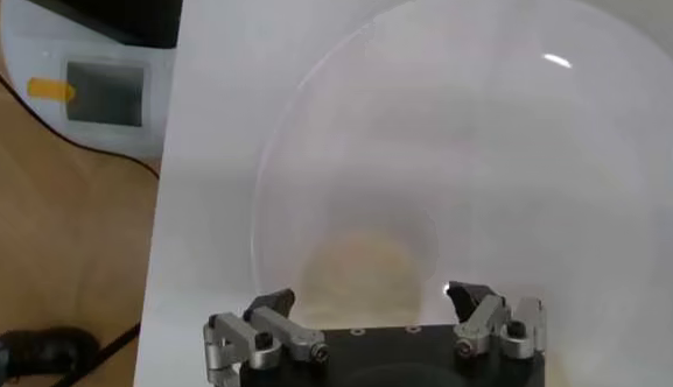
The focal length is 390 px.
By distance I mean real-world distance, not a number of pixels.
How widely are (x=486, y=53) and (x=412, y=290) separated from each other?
0.170 meters

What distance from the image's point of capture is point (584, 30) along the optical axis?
253 millimetres

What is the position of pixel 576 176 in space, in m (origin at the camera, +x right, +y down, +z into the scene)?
(0.168, -0.012, 0.260)

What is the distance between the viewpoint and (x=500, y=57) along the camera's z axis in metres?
0.260

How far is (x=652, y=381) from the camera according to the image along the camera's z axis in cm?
24.8

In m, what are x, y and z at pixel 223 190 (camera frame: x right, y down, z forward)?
(-0.080, -0.002, 0.275)

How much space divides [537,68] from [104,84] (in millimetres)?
812

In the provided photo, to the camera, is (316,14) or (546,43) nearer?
(546,43)

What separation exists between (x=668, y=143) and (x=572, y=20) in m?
0.108

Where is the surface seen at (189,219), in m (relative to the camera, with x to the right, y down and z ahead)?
(-0.103, 0.019, 0.274)

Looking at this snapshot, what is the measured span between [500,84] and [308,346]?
0.216m

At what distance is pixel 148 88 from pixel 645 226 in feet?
2.703

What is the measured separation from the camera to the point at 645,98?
25.3cm

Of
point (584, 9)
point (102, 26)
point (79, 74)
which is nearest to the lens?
point (584, 9)

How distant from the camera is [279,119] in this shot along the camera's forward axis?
0.909 feet

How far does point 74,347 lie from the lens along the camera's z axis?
0.940 meters

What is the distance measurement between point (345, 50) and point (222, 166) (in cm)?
11.7

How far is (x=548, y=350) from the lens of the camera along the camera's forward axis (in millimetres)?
254

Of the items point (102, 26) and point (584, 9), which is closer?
point (584, 9)

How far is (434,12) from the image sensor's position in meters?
0.257

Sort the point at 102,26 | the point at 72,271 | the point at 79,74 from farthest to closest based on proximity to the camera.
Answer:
1. the point at 72,271
2. the point at 79,74
3. the point at 102,26

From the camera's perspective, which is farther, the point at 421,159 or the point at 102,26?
the point at 102,26

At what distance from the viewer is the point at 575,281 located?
0.257 m
